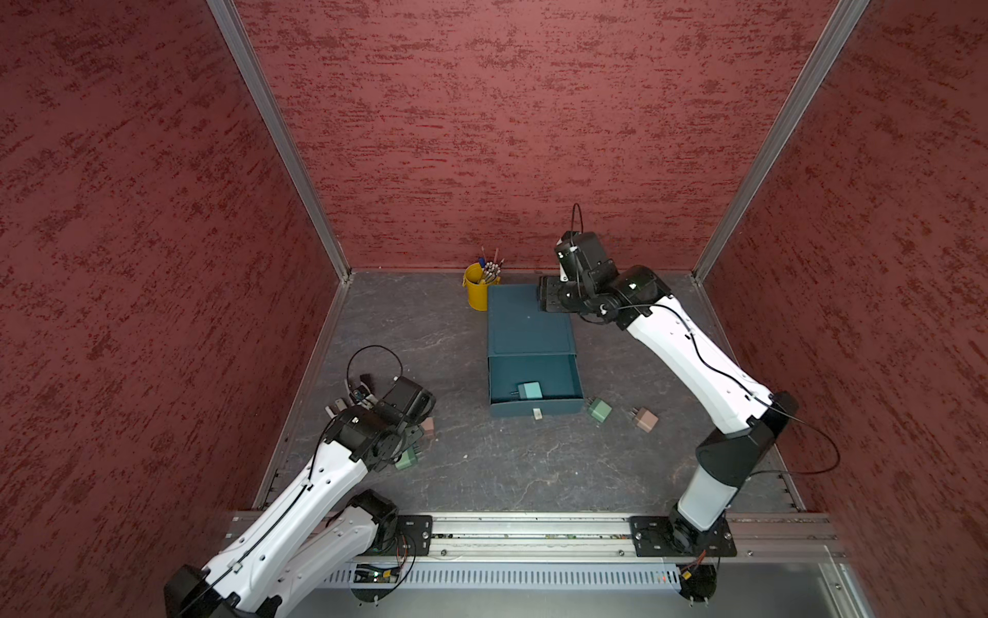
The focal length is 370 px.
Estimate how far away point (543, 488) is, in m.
0.818
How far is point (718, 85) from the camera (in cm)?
82.9
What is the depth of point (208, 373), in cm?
70.1
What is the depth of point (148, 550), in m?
0.589
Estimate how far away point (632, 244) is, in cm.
118.9
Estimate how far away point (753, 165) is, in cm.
96.7
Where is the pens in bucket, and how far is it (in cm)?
(492, 270), 100.4 cm
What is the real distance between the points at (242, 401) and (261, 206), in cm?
43.4
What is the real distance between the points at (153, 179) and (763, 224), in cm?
129.7
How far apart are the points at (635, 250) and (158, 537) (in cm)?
128.0
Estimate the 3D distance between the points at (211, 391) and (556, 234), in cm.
93.3
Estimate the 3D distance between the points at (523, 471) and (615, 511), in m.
0.210
